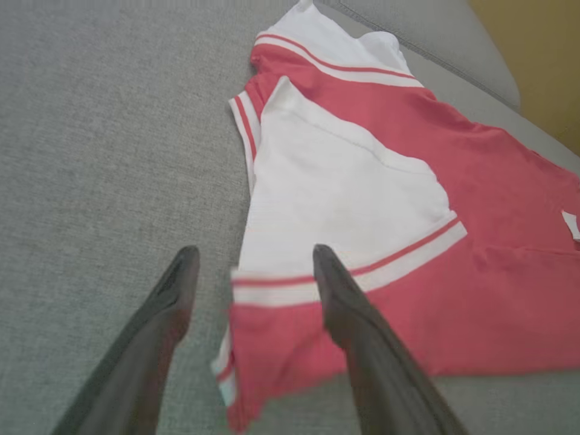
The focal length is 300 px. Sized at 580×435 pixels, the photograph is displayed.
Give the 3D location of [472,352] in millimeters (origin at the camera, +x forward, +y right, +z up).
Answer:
(180, 107, -80)

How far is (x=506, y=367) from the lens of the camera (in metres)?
0.193

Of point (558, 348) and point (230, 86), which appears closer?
point (230, 86)

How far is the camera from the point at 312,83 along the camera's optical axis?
0.212 metres

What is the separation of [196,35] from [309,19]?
118 millimetres

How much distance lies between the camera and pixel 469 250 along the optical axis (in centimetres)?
20.2

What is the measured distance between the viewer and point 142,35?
177 millimetres

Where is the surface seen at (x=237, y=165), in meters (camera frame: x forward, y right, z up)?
(0.164, -0.029, 0.029)

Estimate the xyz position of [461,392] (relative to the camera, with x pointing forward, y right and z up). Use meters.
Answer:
(0.178, 0.101, -0.104)

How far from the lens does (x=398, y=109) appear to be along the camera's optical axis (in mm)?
249

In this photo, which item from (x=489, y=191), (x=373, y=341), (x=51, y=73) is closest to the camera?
(x=373, y=341)

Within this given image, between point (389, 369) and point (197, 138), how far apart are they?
0.142 metres

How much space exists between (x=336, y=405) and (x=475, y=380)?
0.102m

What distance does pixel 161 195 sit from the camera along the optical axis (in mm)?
137

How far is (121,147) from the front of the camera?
13.7 cm

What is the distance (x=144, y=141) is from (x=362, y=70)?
18.4 cm

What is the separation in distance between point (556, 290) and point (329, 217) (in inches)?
8.31

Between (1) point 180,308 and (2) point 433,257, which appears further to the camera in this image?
(2) point 433,257

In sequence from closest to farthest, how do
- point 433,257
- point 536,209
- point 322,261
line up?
point 322,261 < point 433,257 < point 536,209

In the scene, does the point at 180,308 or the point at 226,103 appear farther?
the point at 226,103

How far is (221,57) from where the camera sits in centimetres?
19.9

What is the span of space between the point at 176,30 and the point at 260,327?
197mm

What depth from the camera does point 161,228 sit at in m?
0.131
